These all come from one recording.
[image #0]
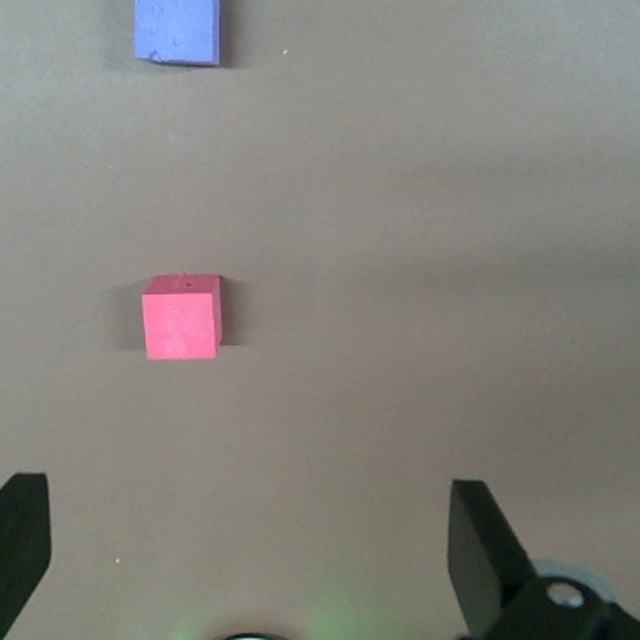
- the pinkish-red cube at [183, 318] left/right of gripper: left
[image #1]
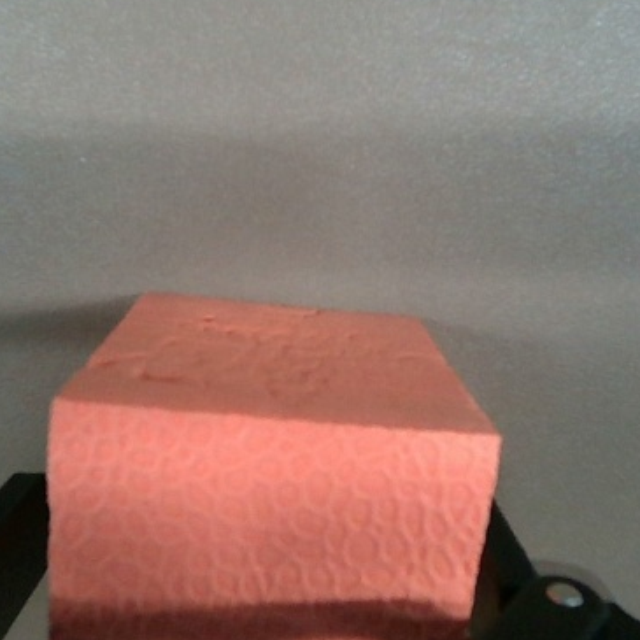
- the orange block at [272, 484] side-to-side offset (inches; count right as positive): +0.3
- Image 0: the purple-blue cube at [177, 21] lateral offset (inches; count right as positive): -3.1
